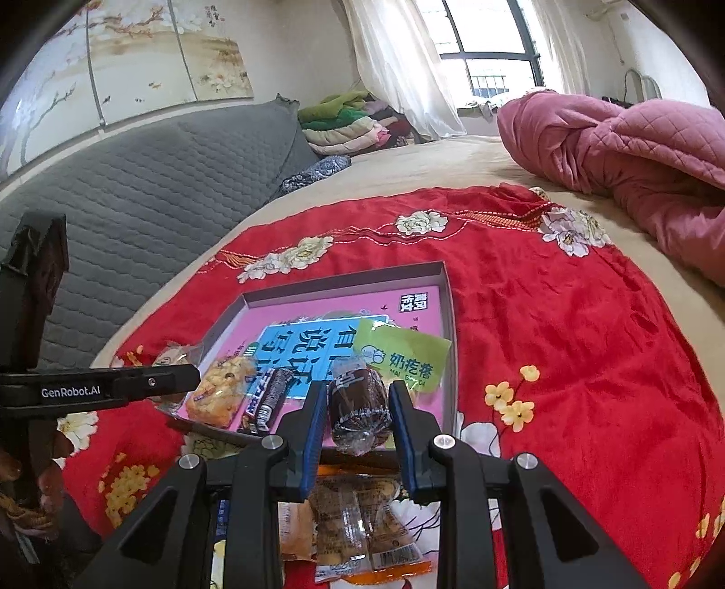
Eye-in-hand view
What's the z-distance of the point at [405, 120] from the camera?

The point at [405, 120] sits about 201.9 cm away.

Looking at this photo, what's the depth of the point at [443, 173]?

75.3 cm.

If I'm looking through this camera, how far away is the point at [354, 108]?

Close to 154.5 cm.

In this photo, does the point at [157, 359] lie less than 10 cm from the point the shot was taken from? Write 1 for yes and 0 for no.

0

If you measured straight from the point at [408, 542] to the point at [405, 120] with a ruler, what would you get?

Around 271.1 cm, point to point.

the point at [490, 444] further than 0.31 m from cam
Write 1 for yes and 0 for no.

0

